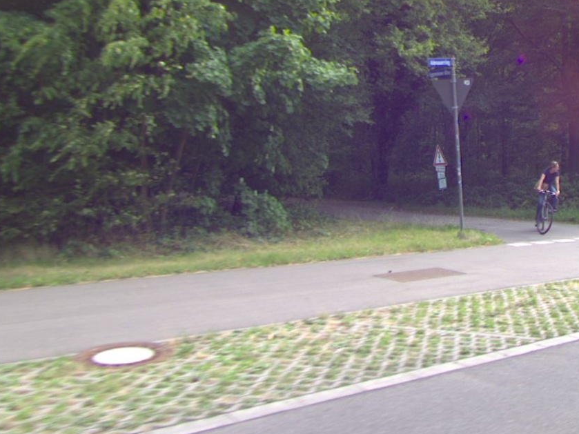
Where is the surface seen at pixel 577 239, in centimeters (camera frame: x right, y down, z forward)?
(587, 47, 1335)

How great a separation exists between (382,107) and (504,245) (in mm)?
19421

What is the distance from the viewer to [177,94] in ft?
35.1

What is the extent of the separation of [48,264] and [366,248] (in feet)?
15.7

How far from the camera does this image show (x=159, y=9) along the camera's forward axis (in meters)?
11.1

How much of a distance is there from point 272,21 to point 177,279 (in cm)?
499

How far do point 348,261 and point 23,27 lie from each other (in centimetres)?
554

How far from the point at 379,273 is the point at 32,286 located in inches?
170

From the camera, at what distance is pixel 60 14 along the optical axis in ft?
32.5

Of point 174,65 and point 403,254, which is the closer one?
point 174,65

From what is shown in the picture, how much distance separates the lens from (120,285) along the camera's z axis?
877 centimetres

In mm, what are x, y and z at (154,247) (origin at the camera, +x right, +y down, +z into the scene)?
(-2122, 453, 11698)

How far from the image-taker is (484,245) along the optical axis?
40.7 ft

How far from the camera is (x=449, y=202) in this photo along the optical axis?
23584mm

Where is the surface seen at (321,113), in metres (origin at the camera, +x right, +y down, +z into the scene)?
(0.72, -2.16, 14.86)

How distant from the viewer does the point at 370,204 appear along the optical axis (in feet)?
85.2

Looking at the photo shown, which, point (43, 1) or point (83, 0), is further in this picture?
point (43, 1)

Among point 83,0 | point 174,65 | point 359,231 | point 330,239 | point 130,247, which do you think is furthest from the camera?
point 359,231

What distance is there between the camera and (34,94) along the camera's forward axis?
9390 mm

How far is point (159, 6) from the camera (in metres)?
9.51

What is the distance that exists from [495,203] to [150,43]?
1508cm

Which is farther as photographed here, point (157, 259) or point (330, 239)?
point (330, 239)

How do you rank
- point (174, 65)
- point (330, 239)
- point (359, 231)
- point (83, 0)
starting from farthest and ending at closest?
point (359, 231) > point (330, 239) > point (174, 65) > point (83, 0)
